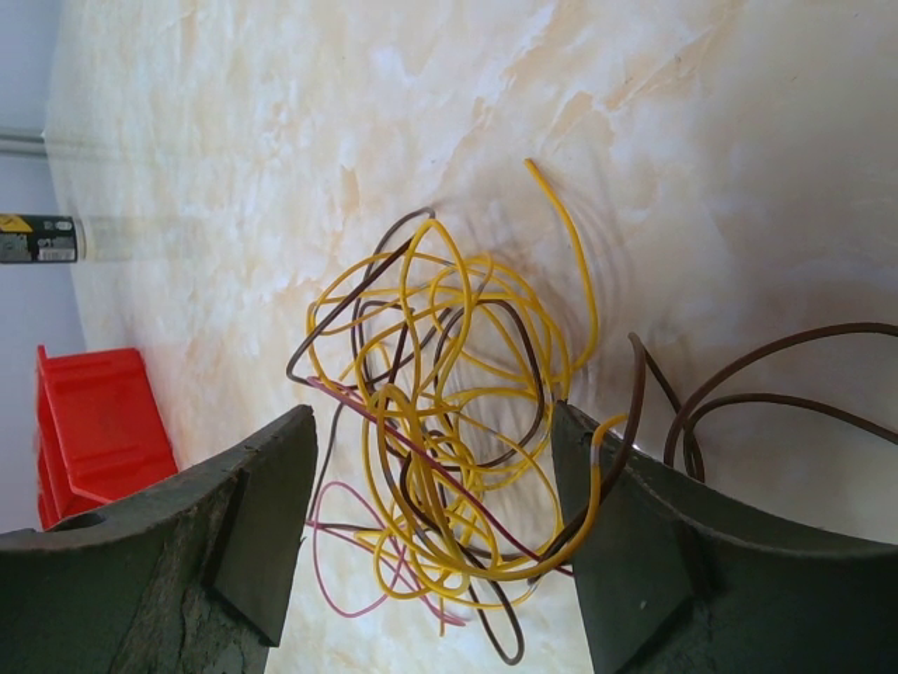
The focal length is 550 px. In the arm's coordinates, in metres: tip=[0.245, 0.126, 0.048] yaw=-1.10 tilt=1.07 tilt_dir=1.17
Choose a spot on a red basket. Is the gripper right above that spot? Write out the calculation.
Red basket: at (104, 448)
Spot straight below the gripper: (523, 396)
Offset right in the image ≈ -0.398 m
Offset up in the image ≈ -0.110 m
Image right, in the arm's axes = (cos(yaw), sin(yaw)) = (cos(-1.10), sin(-1.10)) = (0.454, -0.891)
Image up, in the arm's axes = (-sin(yaw), cos(yaw)) = (0.891, 0.454)
Move = offset right × image right + offset up × image up = -0.398 × (0.454, -0.891) + (-0.110) × (0.891, 0.454) = (-0.279, 0.305) m
Goal = tip + move = (0.245, 0.126) + (-0.279, 0.305) = (-0.034, 0.431) m
Distance to move = √((-0.279)² + 0.305²) = 0.413 m
Lined up (within 0.02 m)? 0.413 ≥ 0.02, so no
